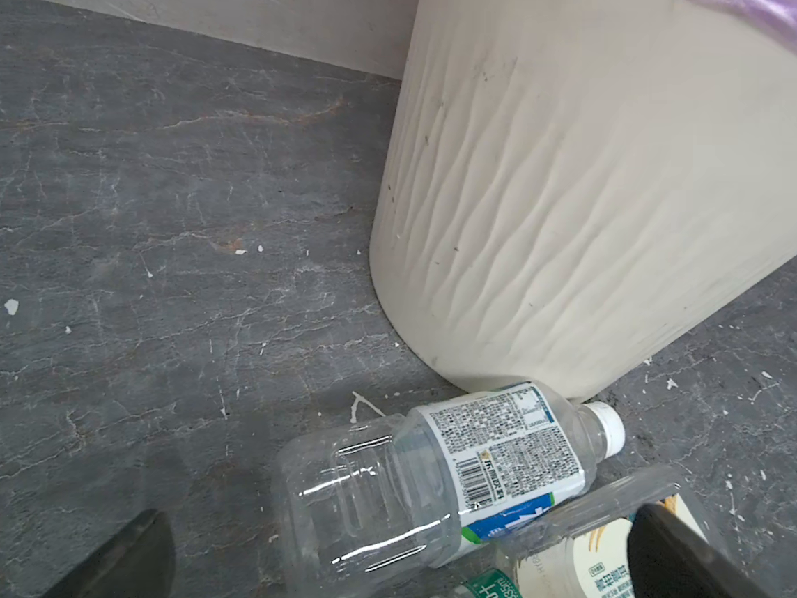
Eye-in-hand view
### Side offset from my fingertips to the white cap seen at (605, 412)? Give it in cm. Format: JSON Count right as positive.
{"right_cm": 12.2}

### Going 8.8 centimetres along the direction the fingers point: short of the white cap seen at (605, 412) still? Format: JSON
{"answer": true}

